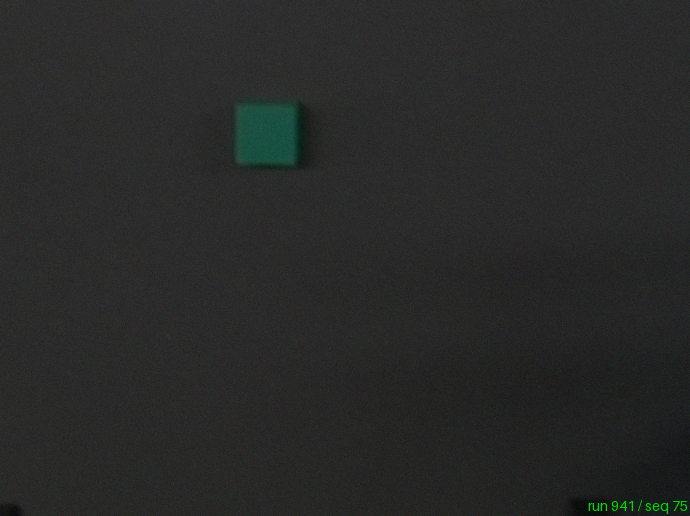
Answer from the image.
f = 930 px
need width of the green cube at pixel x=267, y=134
~4.0 cm

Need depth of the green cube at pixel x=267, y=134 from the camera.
~54.9 cm

